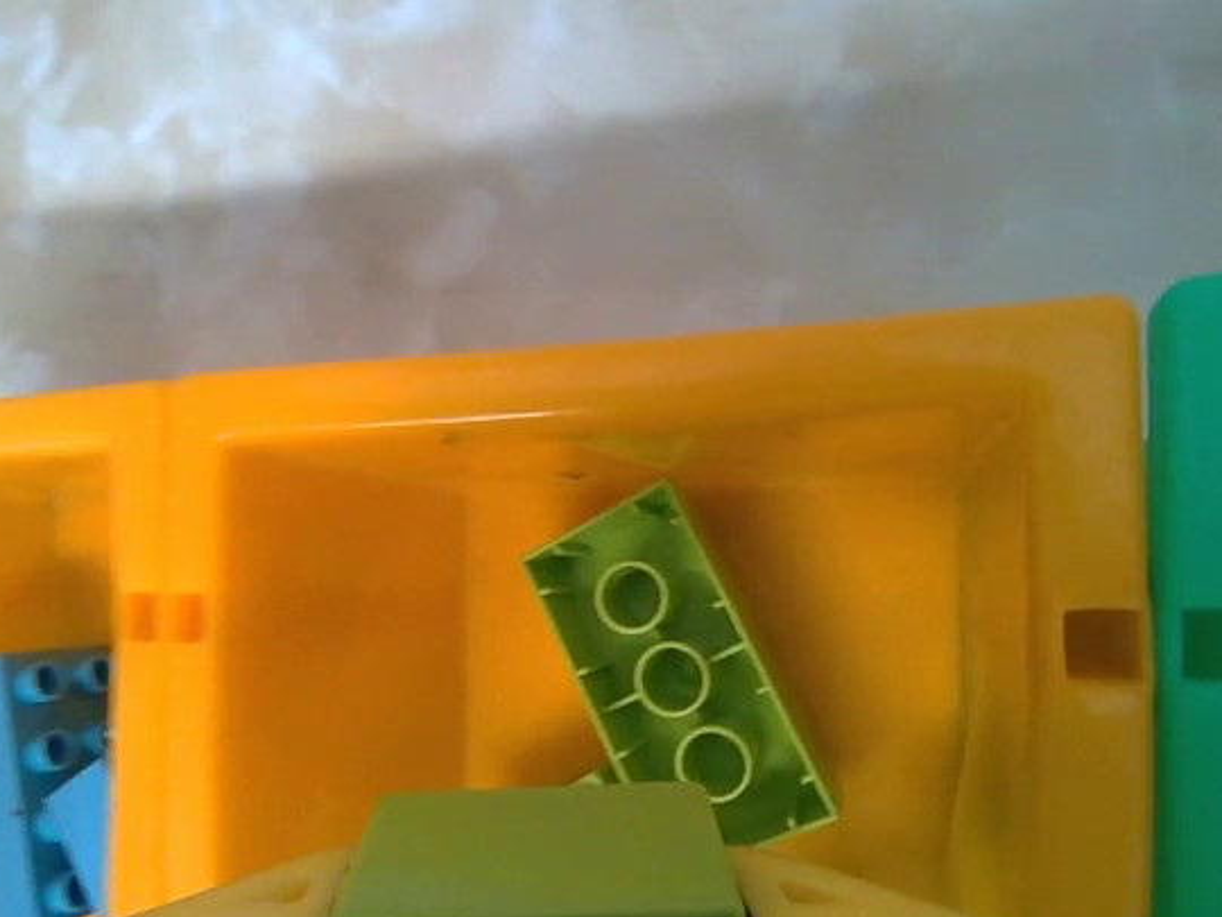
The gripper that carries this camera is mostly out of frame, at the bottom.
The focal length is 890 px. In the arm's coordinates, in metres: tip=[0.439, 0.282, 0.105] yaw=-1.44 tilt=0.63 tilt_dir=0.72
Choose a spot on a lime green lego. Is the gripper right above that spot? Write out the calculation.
Lime green lego: at (539, 872)
Where the gripper would land: (549, 889)
Error right in the picture ≈ 0.005 m
Error up in the picture ≈ 0.006 m
Picture right, in the arm's axes = (cos(yaw), sin(yaw)) = (cos(-1.44), sin(-1.44)) = (0.130, -0.991)
Picture up, in the arm's axes = (-sin(yaw), cos(yaw)) = (0.991, 0.130)
Move = error right × picture right + error up × picture up = 0.005 × (0.130, -0.991) + 0.006 × (0.991, 0.130) = (0.007, -0.004) m
New position = tip + move = (0.439, 0.282) + (0.007, -0.004) = (0.446, 0.278) m
Length of the move = √(0.007² + (-0.004)²) = 0.008 m
Lined up (within 0.02 m)? 0.008 < 0.02, so yes
